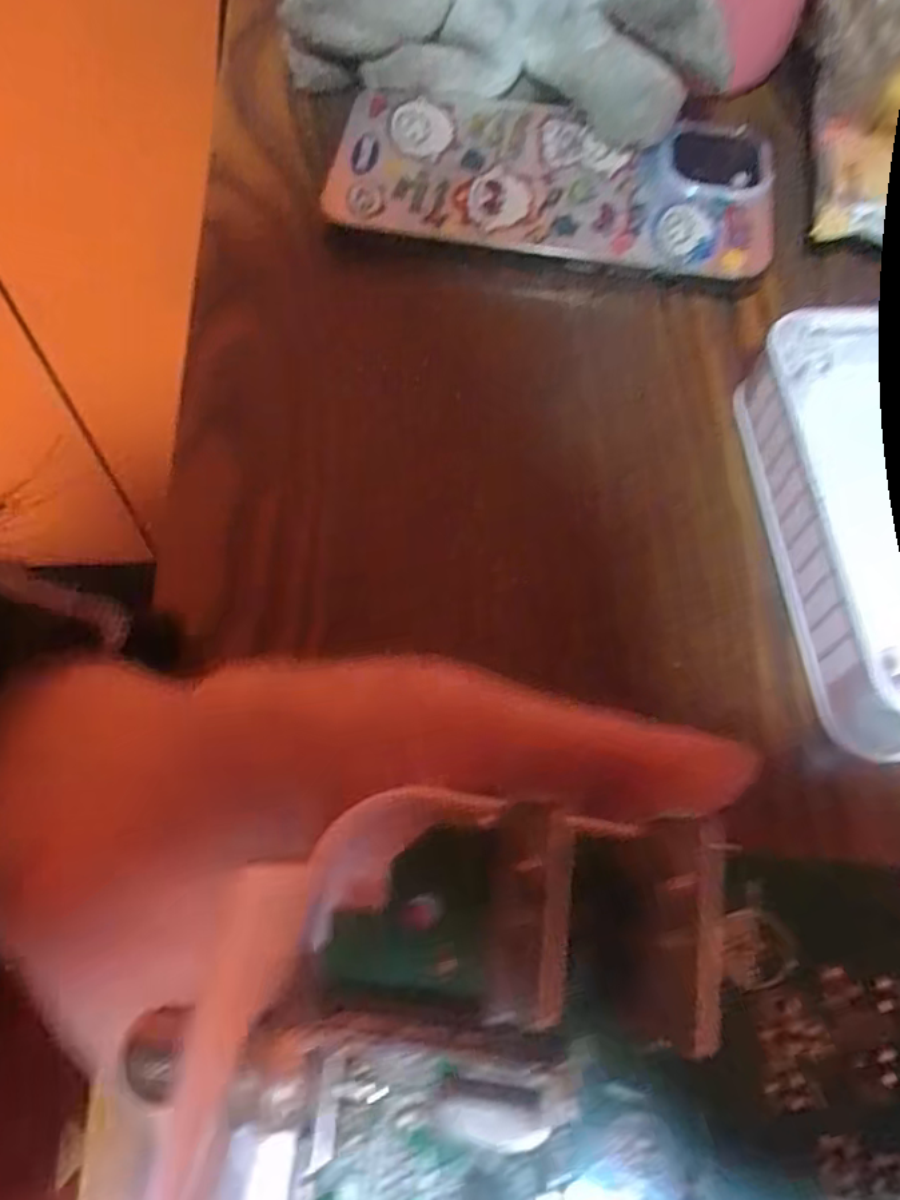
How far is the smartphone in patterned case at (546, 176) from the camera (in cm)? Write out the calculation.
Edge pixels: (334, 159), (773, 210)
Physical span ≈ 14.3 cm
Span in the image = sqrt((773 - 334)^2 + (210 - 159)^2) = 442 px
Focal length ≈ 810 px
Distance from the camera = focal length * physical span / span in the image = 810 * 14.3 / 442 = 26.2 cm
